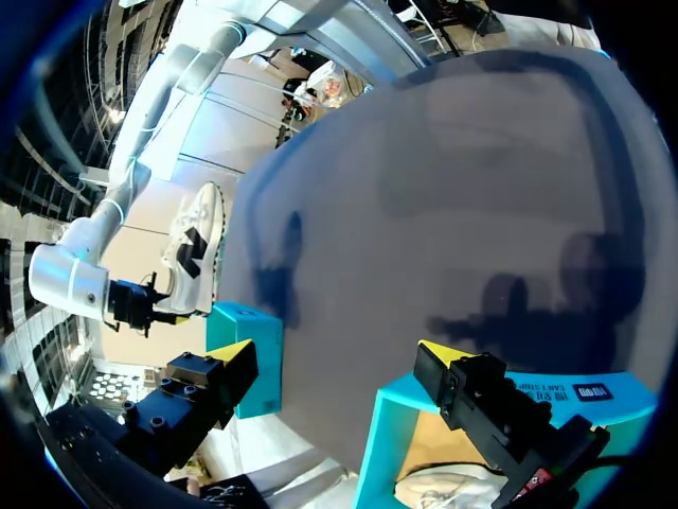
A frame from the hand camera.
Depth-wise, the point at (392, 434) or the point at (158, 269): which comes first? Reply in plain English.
The point at (392, 434) is closest.
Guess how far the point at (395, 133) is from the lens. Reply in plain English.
Its depth is about 16.4 in.
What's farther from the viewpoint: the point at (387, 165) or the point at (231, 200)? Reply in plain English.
My answer is the point at (231, 200).
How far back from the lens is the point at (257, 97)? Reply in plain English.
It's about 85.0 in away.
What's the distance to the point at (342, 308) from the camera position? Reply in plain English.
Close to 17.8 in.
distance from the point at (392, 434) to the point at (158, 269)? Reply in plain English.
Estimated: 96.4 in.
